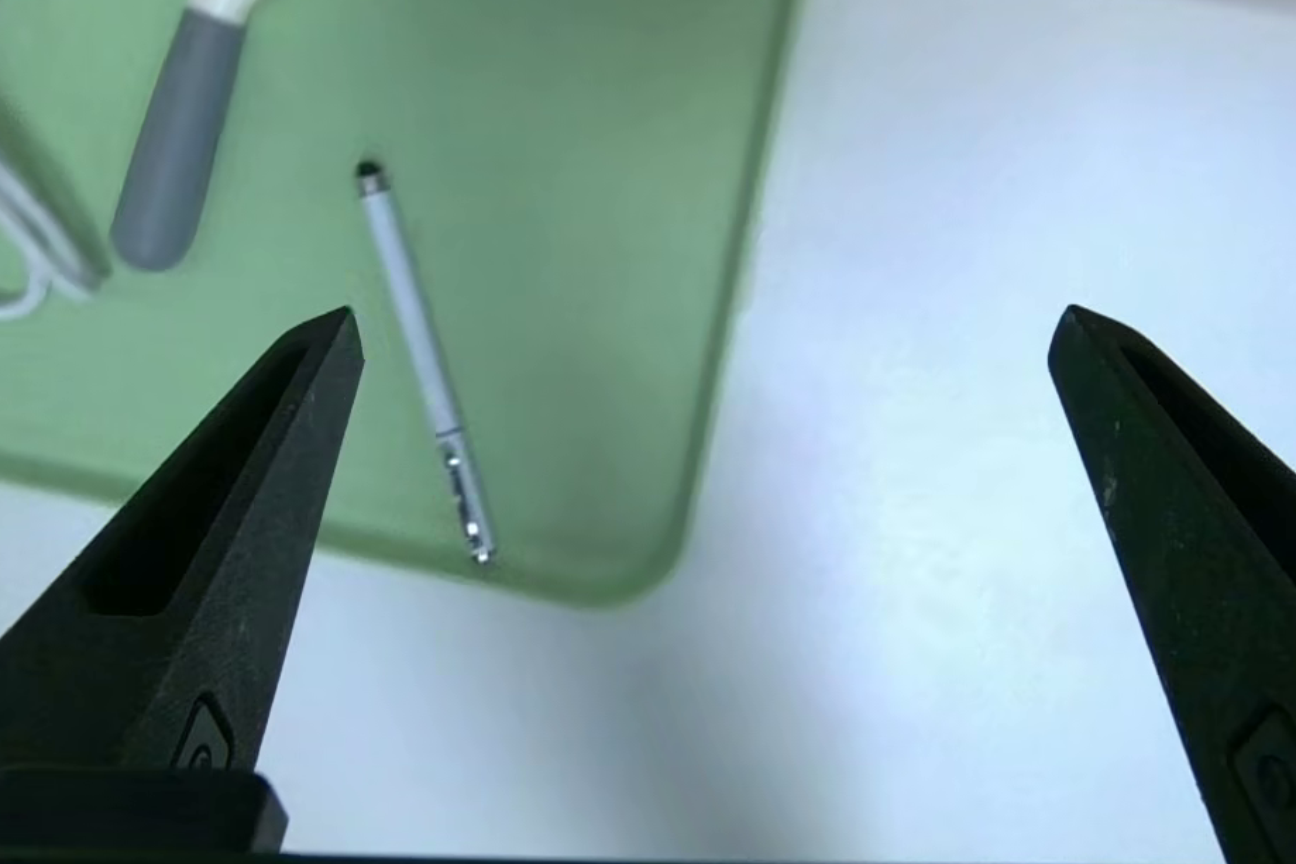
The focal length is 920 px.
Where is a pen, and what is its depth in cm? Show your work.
Pixel: (374, 185)
Opposite edges: (365, 161), (489, 563)
Span in the image = sqrt((489 - 365)**2 + (563 - 161)**2) = 421 px
Physical span ~ 14.3 cm
Distance from the camera = focal length * physical span / span in the image = 920 * 14.3 / 421 = 31.2 cm
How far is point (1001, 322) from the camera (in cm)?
29.4
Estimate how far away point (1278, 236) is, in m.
0.280
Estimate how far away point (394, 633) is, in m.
0.339
